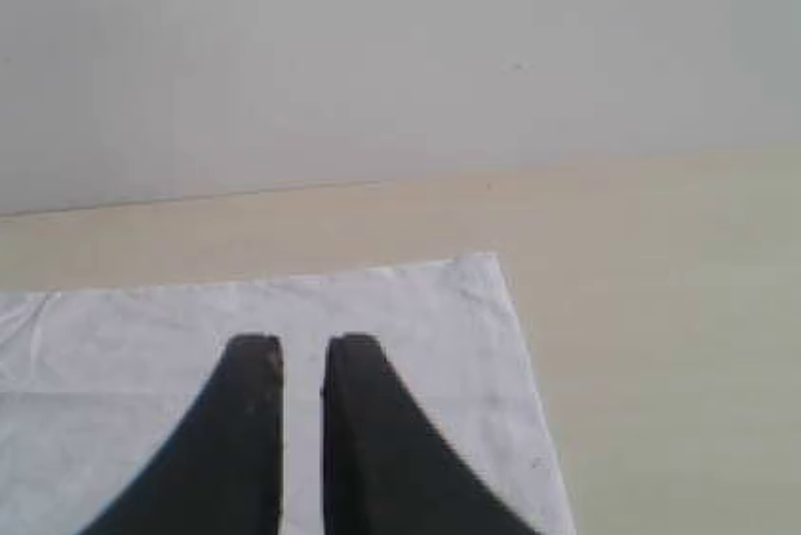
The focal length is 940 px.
How far left or right should I steer the arm to line up with the hem at (518, 379)? Answer in mm. Answer in JSON. Positive means right.
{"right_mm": 111}

If we only count the gripper's forward direction, how far is the hem at (518, 379) from the fingertips? Answer in mm. Answer in JSON.
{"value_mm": 292}

